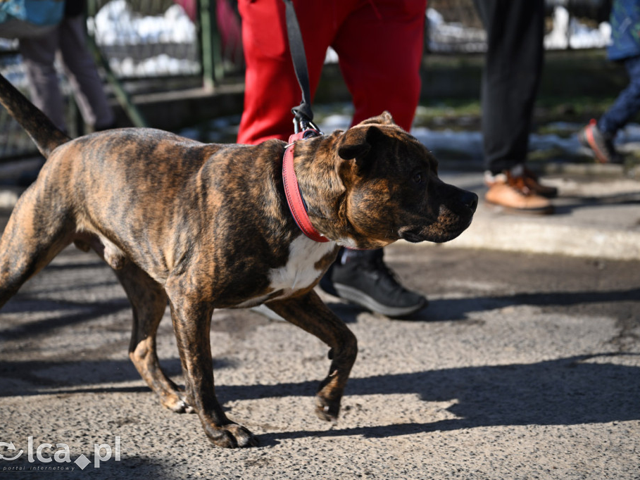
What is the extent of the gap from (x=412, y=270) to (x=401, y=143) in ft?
7.67

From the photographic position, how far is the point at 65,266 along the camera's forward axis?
188 inches

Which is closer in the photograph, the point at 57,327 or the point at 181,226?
the point at 181,226

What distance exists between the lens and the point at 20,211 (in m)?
2.74

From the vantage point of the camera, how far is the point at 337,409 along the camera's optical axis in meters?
2.68

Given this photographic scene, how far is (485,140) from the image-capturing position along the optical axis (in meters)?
5.17

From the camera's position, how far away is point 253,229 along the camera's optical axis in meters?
2.40

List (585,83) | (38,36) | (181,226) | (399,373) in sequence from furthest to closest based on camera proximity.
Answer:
(585,83) > (38,36) > (399,373) > (181,226)

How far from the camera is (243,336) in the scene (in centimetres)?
359

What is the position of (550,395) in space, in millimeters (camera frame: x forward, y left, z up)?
(2867, -923, -620)

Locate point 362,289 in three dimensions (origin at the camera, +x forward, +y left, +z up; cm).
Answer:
(379, -22, -26)

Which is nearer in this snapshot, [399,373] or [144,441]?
[144,441]

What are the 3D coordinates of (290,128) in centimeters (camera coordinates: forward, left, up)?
(331, 14, 51)

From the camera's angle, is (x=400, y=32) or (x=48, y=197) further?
(x=400, y=32)

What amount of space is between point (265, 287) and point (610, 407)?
1.41m

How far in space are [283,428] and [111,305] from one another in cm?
176

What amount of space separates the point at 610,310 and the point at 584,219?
4.21ft

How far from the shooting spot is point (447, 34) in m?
11.9

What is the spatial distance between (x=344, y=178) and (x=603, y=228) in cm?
295

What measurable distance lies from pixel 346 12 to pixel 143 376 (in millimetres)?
1813

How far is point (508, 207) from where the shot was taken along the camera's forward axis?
17.0 ft

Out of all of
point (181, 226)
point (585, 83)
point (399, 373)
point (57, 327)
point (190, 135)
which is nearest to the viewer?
point (181, 226)

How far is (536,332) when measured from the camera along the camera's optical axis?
11.7 ft
